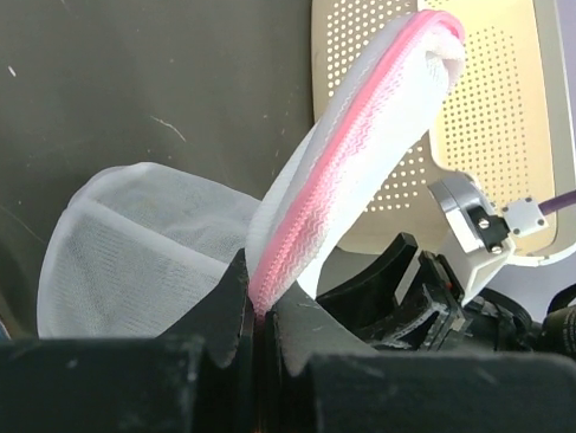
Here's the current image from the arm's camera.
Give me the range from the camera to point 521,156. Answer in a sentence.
Point 521,156 is at a depth of 62.6cm.

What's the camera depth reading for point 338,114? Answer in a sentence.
Looking through the camera, point 338,114 is about 11.5cm away.

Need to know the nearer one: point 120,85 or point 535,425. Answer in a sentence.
Of the two, point 120,85 and point 535,425, the one nearest the camera is point 535,425.

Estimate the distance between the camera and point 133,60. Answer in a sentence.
The distance between the camera and point 133,60 comes out to 39.9cm.

